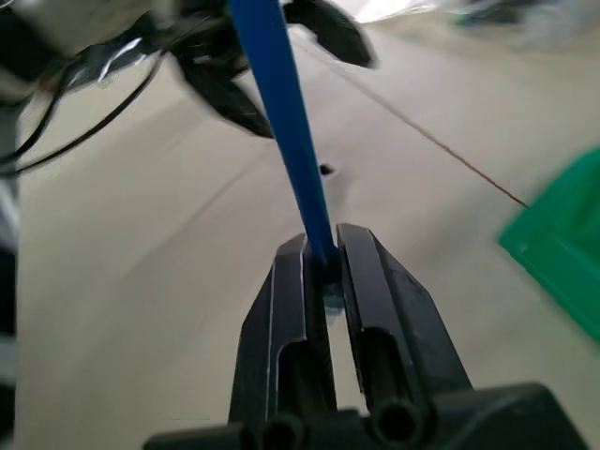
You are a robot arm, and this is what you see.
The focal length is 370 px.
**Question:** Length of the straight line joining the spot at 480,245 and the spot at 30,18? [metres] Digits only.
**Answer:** 0.325

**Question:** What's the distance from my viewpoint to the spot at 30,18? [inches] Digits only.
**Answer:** 8.6

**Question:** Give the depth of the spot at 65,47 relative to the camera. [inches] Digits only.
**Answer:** 9.1

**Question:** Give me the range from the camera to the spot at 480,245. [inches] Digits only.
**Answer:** 10.4

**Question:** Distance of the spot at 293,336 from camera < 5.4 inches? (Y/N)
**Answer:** Y.

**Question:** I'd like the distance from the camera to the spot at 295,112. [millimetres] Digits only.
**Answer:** 64

